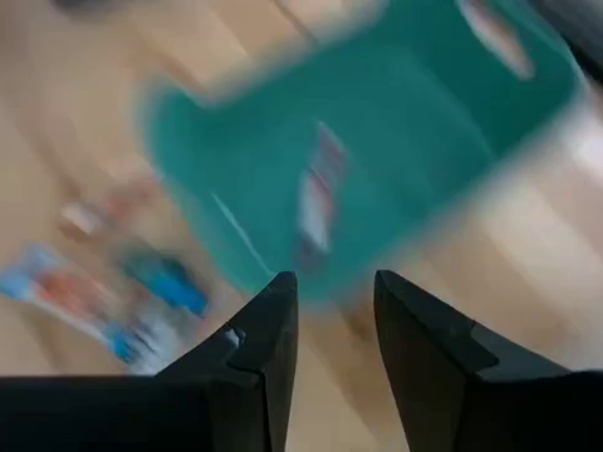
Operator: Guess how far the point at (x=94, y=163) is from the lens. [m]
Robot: 0.286 metres.
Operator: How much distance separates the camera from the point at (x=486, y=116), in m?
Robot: 0.261 metres.
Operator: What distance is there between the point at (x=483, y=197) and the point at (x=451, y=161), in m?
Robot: 0.031 metres.
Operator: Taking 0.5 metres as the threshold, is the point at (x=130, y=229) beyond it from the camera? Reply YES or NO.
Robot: NO.
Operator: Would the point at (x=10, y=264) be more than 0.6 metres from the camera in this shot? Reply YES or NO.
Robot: NO.
